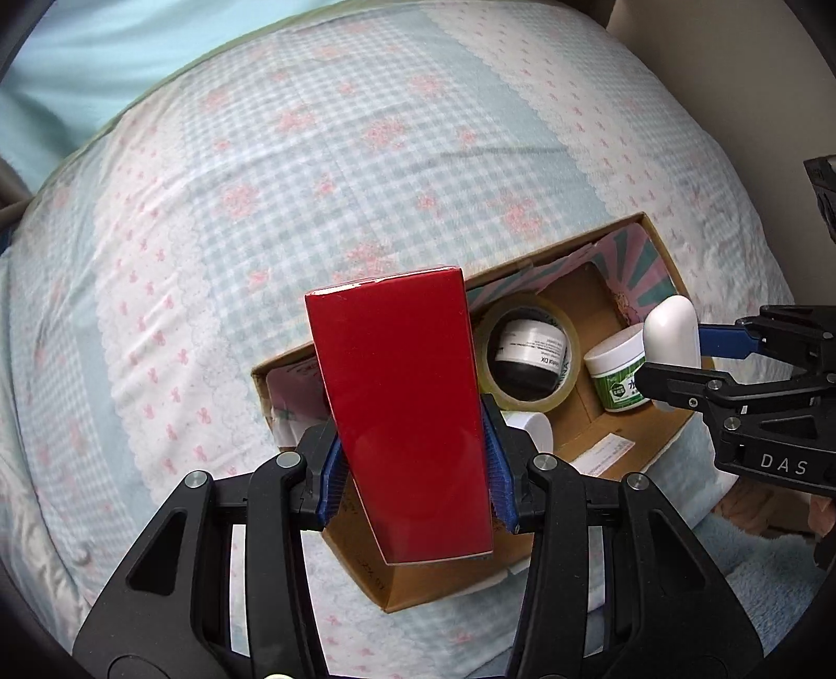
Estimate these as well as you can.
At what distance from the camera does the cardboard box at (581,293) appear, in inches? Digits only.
11.5
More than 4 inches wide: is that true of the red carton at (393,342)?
no
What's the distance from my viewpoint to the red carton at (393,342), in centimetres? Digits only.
8.3
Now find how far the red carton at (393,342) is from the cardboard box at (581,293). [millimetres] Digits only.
270
